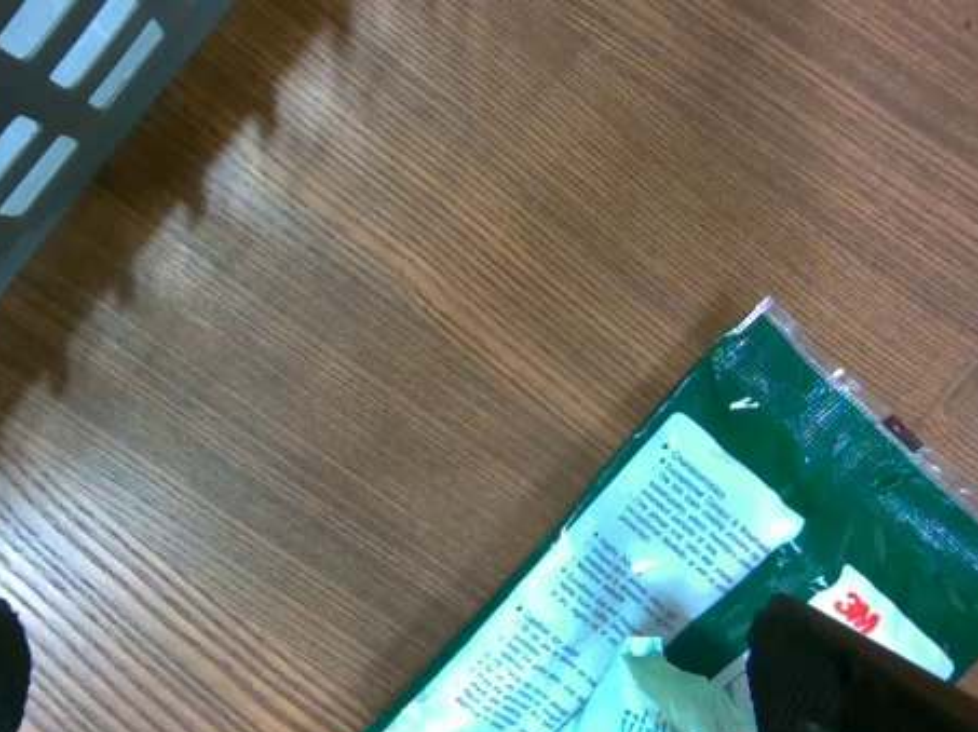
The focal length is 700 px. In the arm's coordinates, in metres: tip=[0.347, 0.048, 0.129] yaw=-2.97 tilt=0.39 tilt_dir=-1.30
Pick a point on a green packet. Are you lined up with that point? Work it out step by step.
Green packet: pixel (771, 493)
Spot straight below the gripper: (408, 463)
Gap right in the picture ≈ 0.116 m
Gap up in the picture ≈ -0.006 m
Picture right, in the arm's axes = (cos(yaw), sin(yaw)) = (cos(-2.97), sin(-2.97)) = (-0.985, -0.171)
Picture up, in the arm's axes = (-sin(yaw), cos(yaw)) = (0.171, -0.985)
Move = gap right * picture right + gap up * picture up = 0.116 * (-0.985, -0.171) + (-0.006) * (0.171, -0.985) = (-0.115, -0.014) m
Target = tip + move = (0.347, 0.048) + (-0.115, -0.014) = (0.232, 0.034) m
Length of the move = sqrt((-0.115)^2 + (-0.014)^2) = 0.116 m
Lined up (within 0.02 m)? 0.116 >= 0.02, so no
